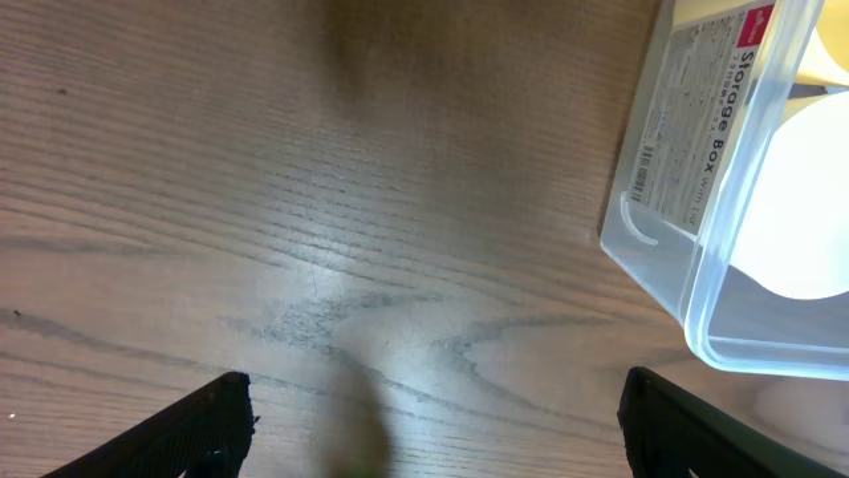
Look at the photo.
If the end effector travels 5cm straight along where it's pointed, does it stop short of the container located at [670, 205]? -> yes
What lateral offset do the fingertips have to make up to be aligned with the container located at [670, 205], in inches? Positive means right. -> +3.9
